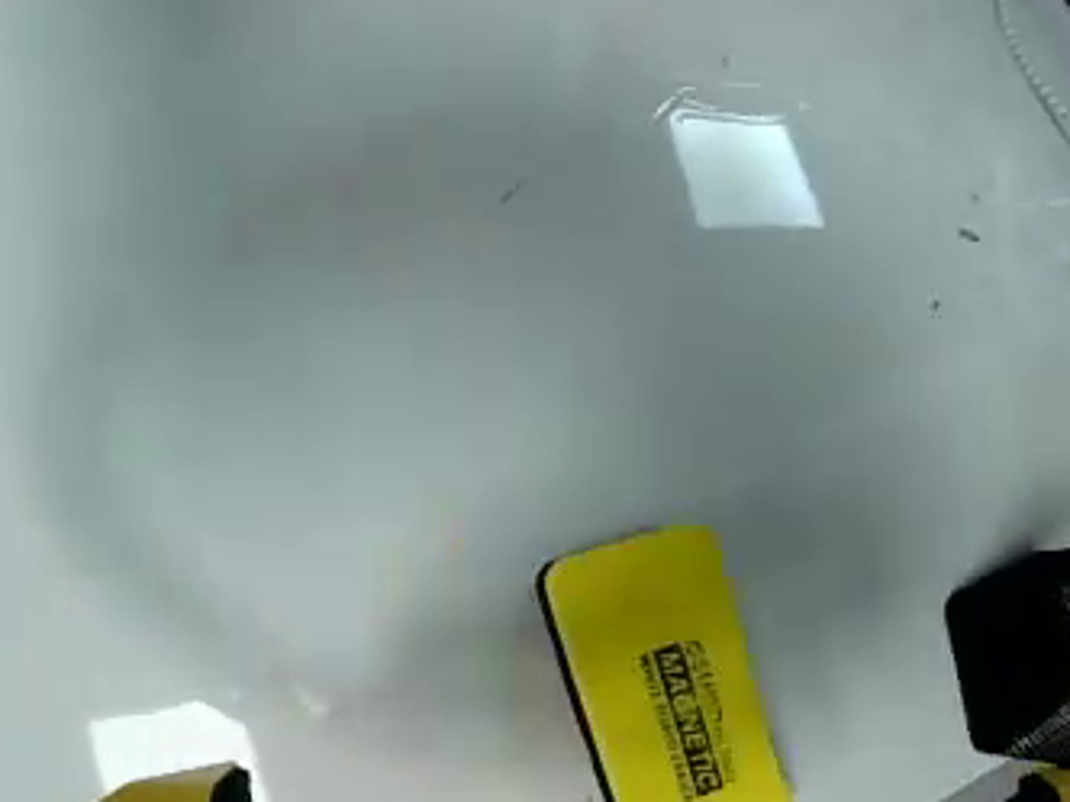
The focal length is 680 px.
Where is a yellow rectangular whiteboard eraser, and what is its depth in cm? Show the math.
Pixel: (642, 616)
Edges: (587, 741), (757, 689)
Span in pixels = √((757 - 587)² + (741 - 689)²) = 178 px
Actual span ≈ 5.0 cm
Depth = focal length × actual span / span in pixels = 680 × 5.0 / 178 = 19.1 cm
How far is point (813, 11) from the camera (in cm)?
28.9
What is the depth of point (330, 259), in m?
0.20
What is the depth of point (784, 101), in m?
0.27
